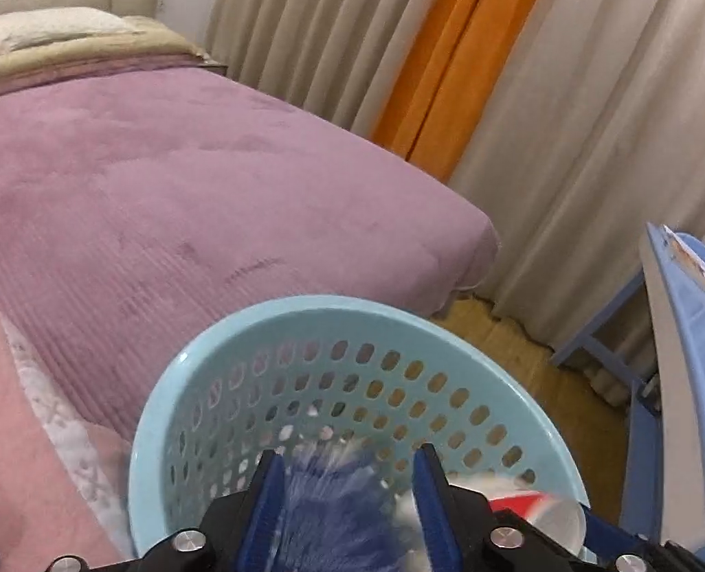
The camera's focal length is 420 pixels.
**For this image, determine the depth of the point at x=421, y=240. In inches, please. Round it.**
32 in

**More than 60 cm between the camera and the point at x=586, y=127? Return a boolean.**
true

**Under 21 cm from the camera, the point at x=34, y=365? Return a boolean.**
true

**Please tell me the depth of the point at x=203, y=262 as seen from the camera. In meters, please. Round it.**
0.52 m

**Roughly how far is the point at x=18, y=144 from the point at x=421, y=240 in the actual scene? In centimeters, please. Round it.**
87 cm

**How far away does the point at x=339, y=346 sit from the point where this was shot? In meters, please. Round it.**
0.28 m

